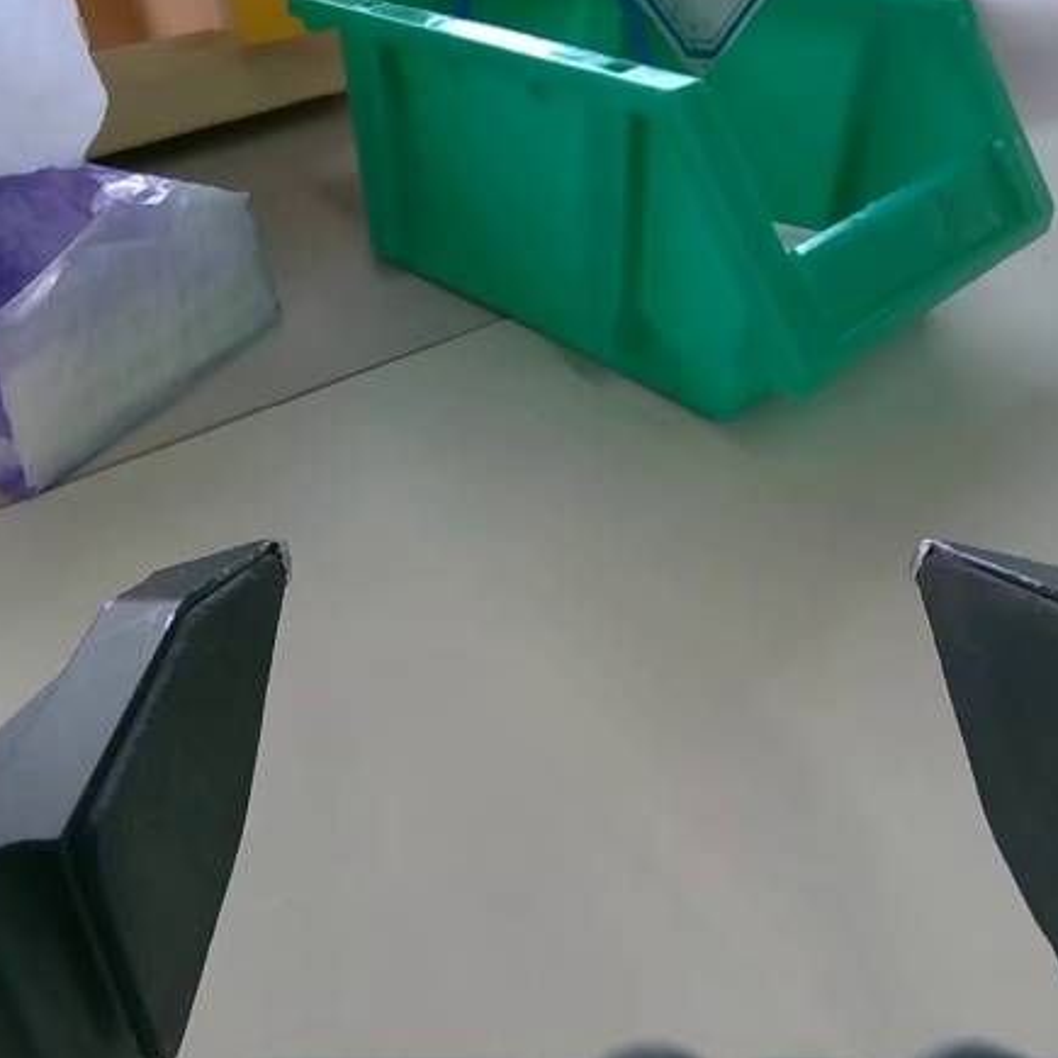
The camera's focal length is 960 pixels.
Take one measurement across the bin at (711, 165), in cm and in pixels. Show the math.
Actual size ≈ 18.0 cm
Edges: (370, 231), (1010, 109)
Apparent size = √((1010 − 370)² + (231 − 109)²) = 652 px
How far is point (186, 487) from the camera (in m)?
0.22
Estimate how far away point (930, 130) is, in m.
0.26
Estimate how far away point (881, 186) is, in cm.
26.9
